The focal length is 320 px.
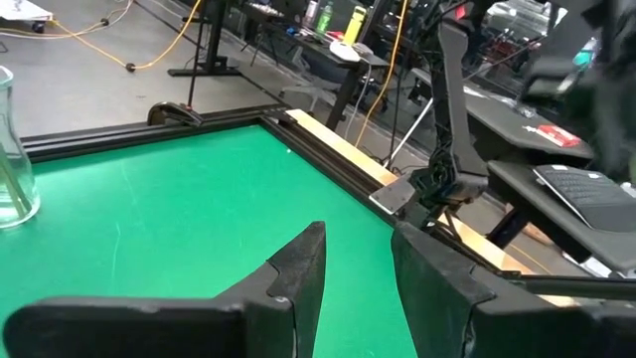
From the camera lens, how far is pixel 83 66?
2.37m

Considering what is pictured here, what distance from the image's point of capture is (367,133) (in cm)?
324.6

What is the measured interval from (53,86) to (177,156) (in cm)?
221.9

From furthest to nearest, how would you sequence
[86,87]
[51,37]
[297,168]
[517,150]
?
[51,37] > [86,87] > [517,150] > [297,168]

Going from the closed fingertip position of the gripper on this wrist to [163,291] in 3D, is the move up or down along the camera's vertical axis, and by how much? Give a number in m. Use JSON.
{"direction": "down", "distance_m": 0.090}

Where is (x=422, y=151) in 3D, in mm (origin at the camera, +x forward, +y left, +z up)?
(3342, -1054, 315)

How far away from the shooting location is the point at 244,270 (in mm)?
371

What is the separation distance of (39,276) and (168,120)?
31.5cm

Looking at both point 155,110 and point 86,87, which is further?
point 86,87

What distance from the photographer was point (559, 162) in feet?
3.08

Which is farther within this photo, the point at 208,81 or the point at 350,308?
the point at 208,81

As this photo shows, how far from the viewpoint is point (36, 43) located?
2.37 meters

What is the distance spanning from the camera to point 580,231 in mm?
699

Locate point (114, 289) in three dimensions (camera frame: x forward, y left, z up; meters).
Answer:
(0.301, 0.194, -0.102)

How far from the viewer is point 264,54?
3.99 metres

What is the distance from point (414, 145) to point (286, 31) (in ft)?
6.21

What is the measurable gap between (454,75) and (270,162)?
1.102 feet

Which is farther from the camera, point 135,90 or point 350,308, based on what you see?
point 135,90

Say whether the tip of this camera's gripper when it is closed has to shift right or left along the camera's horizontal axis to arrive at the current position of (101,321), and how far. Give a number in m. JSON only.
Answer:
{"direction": "left", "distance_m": 0.035}

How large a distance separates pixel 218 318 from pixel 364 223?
0.51 m

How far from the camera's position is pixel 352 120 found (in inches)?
119.89

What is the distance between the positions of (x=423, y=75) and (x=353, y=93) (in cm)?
123.8

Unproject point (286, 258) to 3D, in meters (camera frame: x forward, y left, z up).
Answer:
(0.077, 0.008, -0.018)

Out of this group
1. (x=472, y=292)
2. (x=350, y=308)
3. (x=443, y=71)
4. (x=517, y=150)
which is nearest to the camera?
(x=472, y=292)

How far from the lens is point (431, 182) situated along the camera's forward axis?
495 mm

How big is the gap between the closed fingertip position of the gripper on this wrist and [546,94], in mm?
291

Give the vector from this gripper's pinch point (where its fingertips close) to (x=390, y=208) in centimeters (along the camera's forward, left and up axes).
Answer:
(45.5, -11.0, -2.7)
